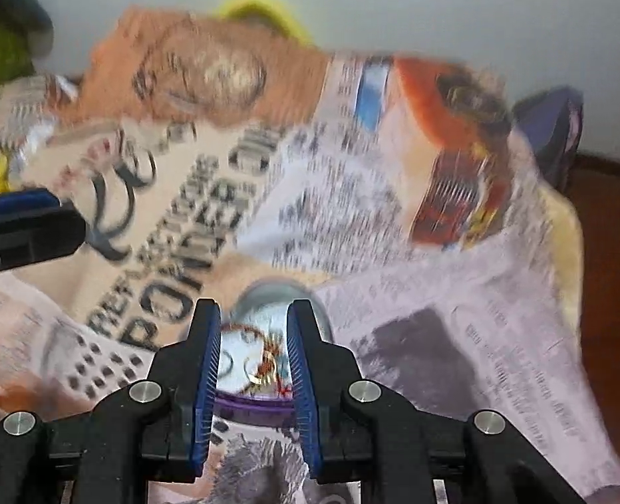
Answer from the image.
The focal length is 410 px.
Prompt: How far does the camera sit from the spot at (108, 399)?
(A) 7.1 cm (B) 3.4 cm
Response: (A)

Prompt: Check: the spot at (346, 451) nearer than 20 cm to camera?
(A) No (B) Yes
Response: (B)

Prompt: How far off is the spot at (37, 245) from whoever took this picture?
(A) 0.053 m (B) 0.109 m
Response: (B)

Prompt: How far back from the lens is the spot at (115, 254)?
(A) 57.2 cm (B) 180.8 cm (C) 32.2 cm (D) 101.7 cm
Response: (C)

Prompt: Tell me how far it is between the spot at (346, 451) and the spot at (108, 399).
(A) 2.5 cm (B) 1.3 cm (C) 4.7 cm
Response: (C)

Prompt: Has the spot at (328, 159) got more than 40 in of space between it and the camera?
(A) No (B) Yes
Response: (A)

